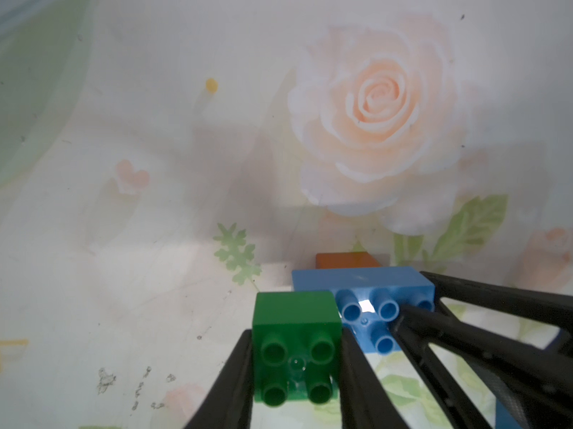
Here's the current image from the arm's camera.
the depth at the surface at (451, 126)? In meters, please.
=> 0.134 meters.
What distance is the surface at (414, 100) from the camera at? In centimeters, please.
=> 13.0 centimeters.
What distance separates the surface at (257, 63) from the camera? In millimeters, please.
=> 123 millimeters.
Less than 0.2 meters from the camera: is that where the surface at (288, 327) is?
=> Yes.
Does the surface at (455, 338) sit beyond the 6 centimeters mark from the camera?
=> Yes.
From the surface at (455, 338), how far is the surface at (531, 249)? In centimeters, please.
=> 11.6 centimeters.
